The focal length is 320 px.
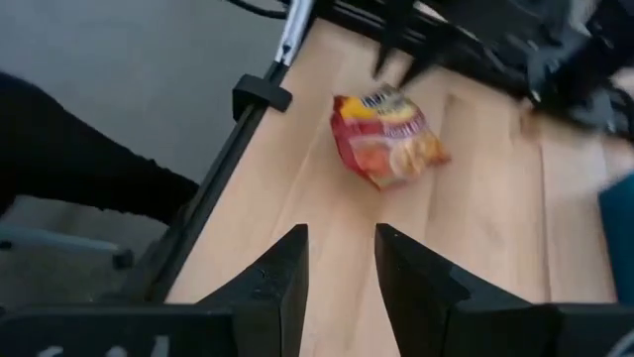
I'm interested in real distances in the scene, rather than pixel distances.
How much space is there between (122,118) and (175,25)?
0.552m

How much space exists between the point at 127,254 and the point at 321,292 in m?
0.891

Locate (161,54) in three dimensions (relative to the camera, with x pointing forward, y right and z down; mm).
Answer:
(1358, -654, -541)

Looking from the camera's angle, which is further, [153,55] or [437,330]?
[153,55]

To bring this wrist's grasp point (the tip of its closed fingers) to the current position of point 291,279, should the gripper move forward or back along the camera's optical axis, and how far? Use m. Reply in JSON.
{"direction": "back", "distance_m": 0.042}

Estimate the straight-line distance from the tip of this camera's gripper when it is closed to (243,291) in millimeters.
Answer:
54

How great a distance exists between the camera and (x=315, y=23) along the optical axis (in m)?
0.429

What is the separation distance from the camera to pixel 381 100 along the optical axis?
32.3cm

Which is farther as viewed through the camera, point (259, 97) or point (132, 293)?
point (259, 97)

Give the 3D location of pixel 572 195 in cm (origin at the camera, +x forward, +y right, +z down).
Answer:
(38.2, 31.1, 1.8)

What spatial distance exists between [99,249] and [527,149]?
104.8 cm

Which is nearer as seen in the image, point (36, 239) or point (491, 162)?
point (491, 162)

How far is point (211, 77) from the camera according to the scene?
1.356 meters

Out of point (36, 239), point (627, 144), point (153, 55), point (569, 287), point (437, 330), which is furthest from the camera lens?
point (153, 55)

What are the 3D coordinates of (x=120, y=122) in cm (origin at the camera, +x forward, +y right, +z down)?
(117.8, -72.1, -21.6)

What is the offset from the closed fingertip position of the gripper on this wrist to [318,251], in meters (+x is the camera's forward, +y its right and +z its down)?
(0.179, -0.007, 0.045)

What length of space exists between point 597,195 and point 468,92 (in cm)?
20.1

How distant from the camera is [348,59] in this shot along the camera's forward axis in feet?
1.345

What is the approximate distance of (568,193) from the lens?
1.254 feet

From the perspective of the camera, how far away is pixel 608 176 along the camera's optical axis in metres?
0.411

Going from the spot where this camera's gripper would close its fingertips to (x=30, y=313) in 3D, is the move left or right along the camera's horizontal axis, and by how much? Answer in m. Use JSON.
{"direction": "left", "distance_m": 0.041}

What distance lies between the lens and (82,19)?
53.59 inches

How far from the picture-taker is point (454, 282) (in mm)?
66

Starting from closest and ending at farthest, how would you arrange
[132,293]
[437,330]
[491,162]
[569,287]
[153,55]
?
[437,330]
[132,293]
[569,287]
[491,162]
[153,55]

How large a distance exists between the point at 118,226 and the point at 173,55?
777 millimetres

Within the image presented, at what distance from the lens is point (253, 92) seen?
1.133 feet

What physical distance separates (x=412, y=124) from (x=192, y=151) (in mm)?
1029
